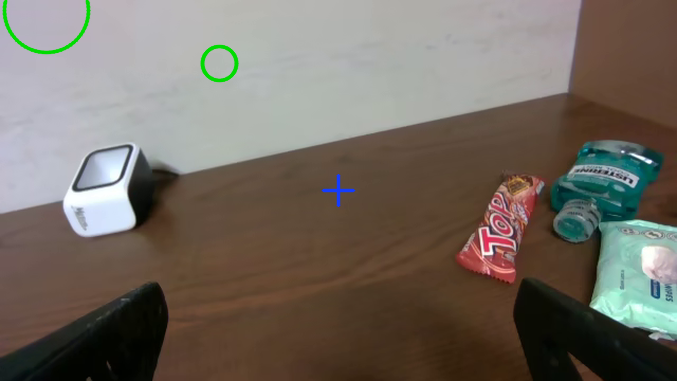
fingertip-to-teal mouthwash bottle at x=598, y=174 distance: 362mm
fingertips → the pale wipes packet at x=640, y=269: 271mm
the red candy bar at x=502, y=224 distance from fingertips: 279mm
